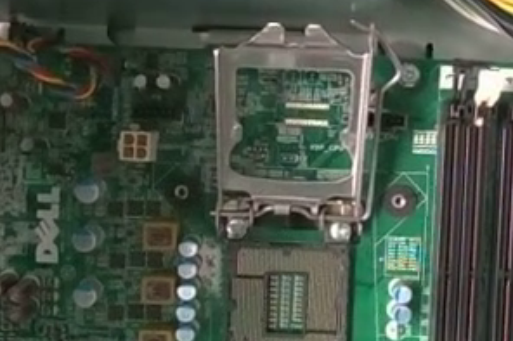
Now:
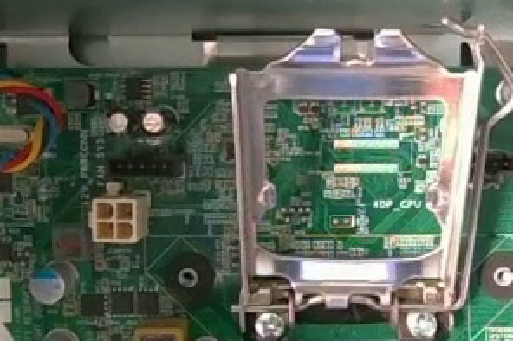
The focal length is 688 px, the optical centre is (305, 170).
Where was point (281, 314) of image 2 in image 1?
[244, 219]
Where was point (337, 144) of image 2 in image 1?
[287, 104]
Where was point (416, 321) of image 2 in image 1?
[337, 229]
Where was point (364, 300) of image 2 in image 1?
[300, 210]
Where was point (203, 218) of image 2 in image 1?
[194, 152]
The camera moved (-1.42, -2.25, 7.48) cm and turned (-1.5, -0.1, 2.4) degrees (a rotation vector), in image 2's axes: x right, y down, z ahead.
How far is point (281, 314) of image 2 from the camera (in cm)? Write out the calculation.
In image 1: (244, 219)
Lens distortion: small
Corrected for the turn = (244, 219) rotated by (1.5, 0.1, -2.4) degrees = (247, 203)
Shift in y = 203 − 314 = -111 px
Pixels from centre = 203 − 170 = 33 px
Depth = (focal length × move down − pixels from centre × move ahead) ÷ shift = (688 × (-2.25) − 33 × 7.48) ÷ (-111) = (-1548 − 246.84) ÷ (-111) = -1794.84 ÷ (-111) = 16.2 cm
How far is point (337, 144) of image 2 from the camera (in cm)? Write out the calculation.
In image 1: (287, 104)
Lens distortion: small
Corrected for the turn = (287, 104) rotated by (1.5, 0.1, -2.4) degrees = (285, 87)
Shift in y = 87 − 144 = -57 px
Pixels from centre = 87 − 170 = -83 px
Depth = (focal length × move down − pixels from centre × move ahead) ÷ shift = (688 × (-2.25) − (-83) × 7.48) ÷ (-57) = (-1548 − (-620.84)) ÷ (-57) = -927.16 ÷ (-57) = 16.3 cm
